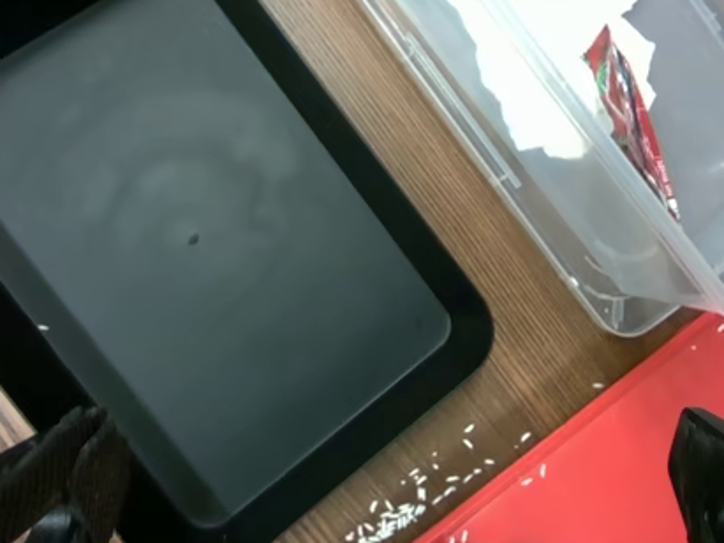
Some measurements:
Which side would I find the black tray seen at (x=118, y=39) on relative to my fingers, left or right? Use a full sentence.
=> With the gripper as reference, the black tray seen at (x=118, y=39) sits to the left.
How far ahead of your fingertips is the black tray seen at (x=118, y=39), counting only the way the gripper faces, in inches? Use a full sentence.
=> Counting only the direction the gripper points, the black tray seen at (x=118, y=39) is ahead of the jaw tips by 9.2 in.
